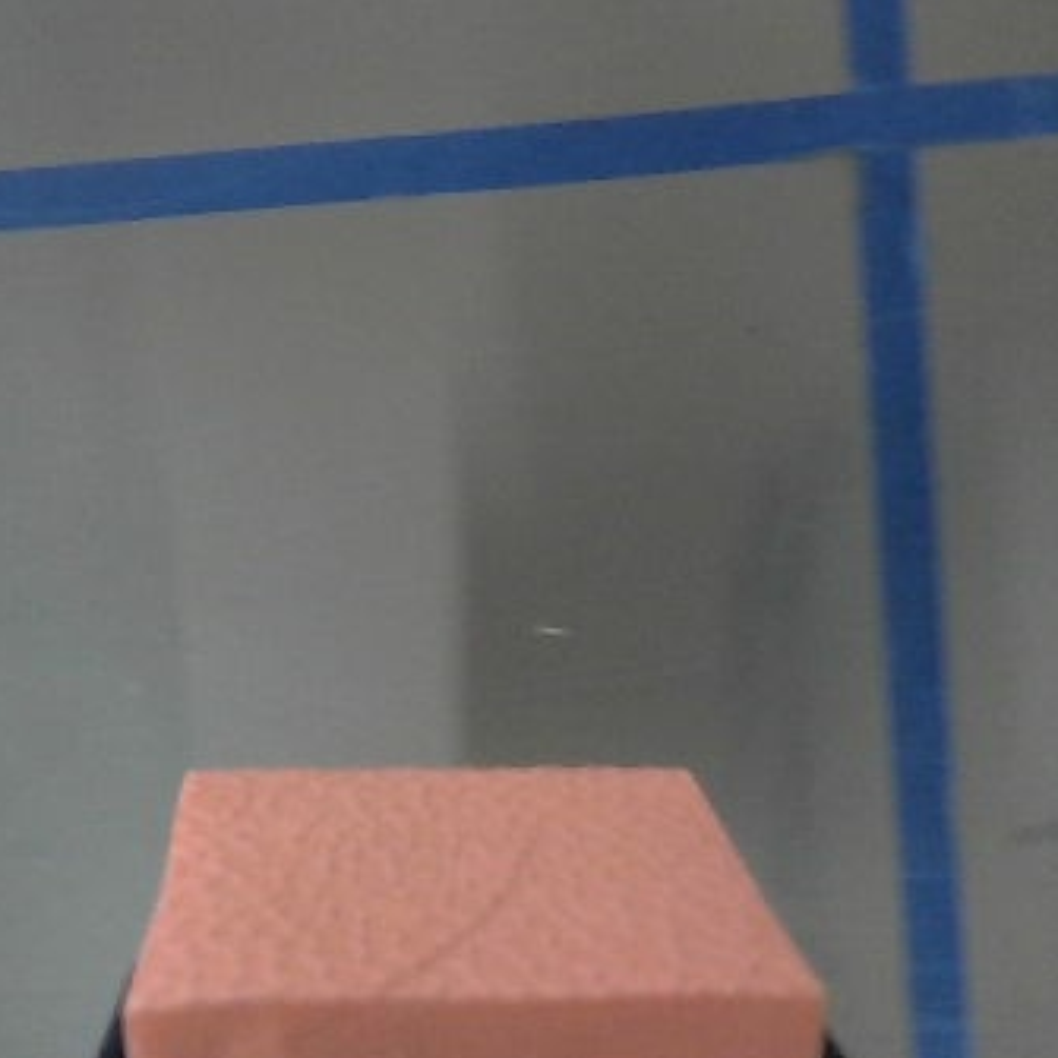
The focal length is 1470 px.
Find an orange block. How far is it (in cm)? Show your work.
Location: (450, 1012)
Endpoints: (124, 1013), (822, 1013)
Apparent span = 822 − 124 = 698 px
Actual span ≈ 5.7 cm
Depth = focal length × actual span ÷ apparent span = 1470 × 5.7 ÷ 698 = 12.0 cm
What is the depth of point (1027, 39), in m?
0.234
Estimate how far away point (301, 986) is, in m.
0.121
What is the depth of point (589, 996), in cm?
12.0
